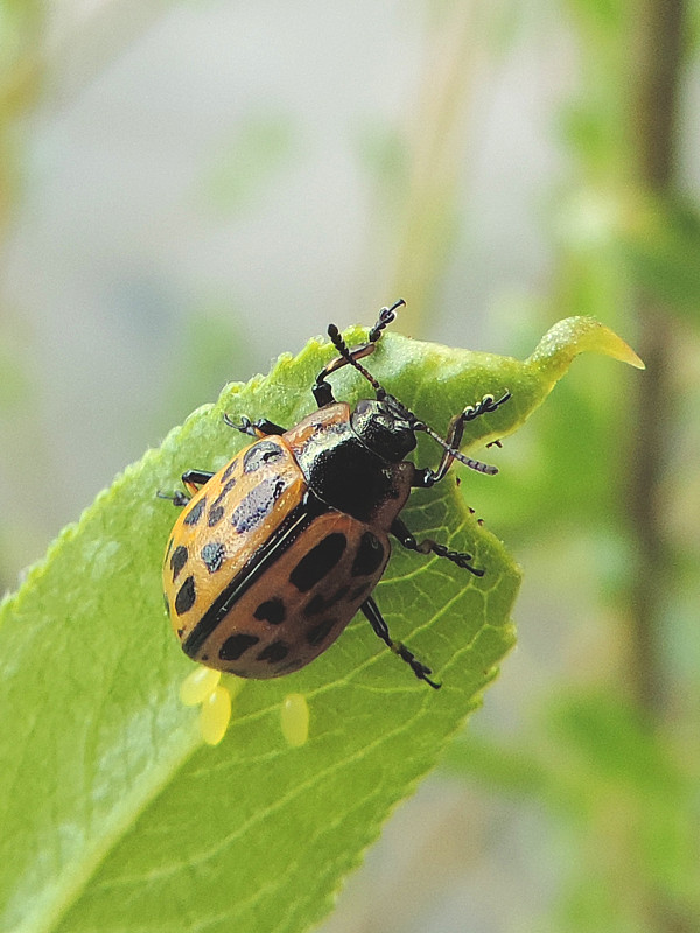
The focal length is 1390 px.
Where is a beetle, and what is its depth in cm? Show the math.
Location: (303, 527)
Endpoints: (195, 660), (401, 300)
Size in pixels = √((401 − 195)² + (660 − 300)²) = 415 px
Actual size ≈ 1.1 cm
Depth = focal length × actual size ÷ size in pixels = 1390 × 1.1 ÷ 415 = 3.7 cm
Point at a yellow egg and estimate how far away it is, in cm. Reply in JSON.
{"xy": [215, 715], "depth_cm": 2.9}
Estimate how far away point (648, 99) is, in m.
0.04
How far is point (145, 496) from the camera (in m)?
0.03
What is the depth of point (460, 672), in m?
0.03
